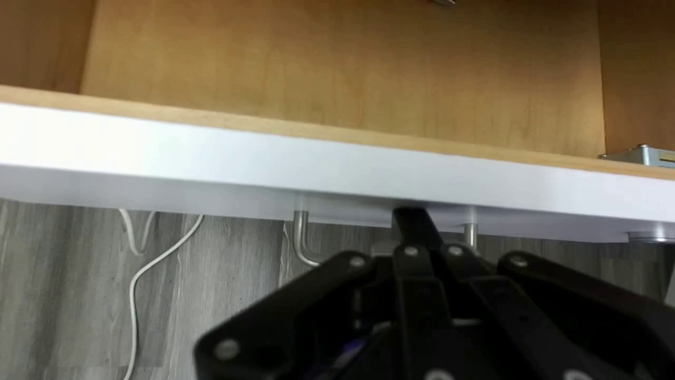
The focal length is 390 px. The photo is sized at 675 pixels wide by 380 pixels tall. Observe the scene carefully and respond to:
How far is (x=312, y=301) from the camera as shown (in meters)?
0.10

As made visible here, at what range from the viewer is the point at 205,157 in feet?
0.42

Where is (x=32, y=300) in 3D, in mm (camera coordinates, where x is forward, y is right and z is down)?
(786, -624, 221)

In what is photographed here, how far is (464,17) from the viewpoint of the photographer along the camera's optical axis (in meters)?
0.28

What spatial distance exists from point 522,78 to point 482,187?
173mm

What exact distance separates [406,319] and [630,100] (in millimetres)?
274

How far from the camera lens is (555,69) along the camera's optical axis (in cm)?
28.6

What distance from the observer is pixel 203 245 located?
868 millimetres

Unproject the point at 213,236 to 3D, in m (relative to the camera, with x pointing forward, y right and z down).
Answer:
(0.875, -0.287, 0.103)

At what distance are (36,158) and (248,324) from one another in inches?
3.51

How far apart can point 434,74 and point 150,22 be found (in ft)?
0.61

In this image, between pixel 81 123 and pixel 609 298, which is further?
pixel 81 123

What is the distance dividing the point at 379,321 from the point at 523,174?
0.257ft

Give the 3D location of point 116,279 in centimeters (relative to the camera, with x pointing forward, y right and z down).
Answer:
(82.3, -47.6, 18.8)

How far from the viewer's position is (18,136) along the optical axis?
120 millimetres

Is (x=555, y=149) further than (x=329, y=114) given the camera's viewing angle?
Yes

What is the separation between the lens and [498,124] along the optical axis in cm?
27.0

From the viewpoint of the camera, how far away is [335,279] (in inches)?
4.34

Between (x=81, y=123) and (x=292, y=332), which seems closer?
(x=292, y=332)

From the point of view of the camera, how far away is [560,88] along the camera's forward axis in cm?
28.5

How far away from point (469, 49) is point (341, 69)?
9.5 cm

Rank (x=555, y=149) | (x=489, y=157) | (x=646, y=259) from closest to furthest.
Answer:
1. (x=489, y=157)
2. (x=555, y=149)
3. (x=646, y=259)

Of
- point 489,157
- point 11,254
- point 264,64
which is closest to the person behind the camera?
point 489,157
